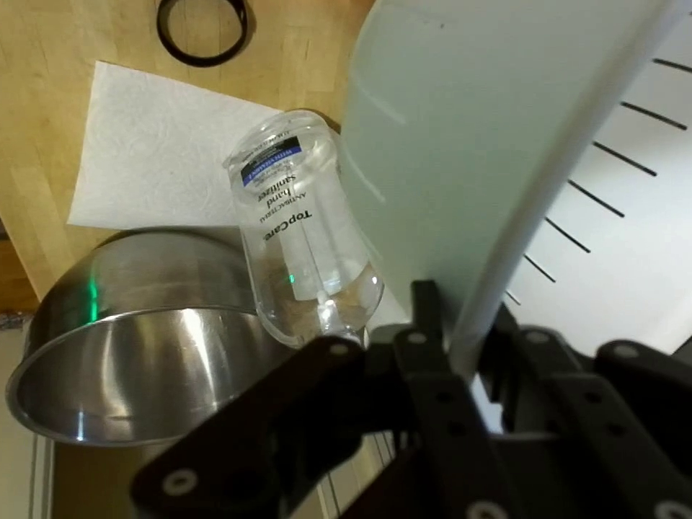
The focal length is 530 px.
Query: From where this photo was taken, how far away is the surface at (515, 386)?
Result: 0.123 m
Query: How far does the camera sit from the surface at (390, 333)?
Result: 0.137 m
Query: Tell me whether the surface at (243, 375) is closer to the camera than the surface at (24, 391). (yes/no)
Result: no
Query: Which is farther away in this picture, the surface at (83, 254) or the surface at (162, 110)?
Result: the surface at (83, 254)
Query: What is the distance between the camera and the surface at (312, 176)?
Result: 0.422 m
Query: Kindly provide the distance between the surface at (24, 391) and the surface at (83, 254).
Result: 0.135 m
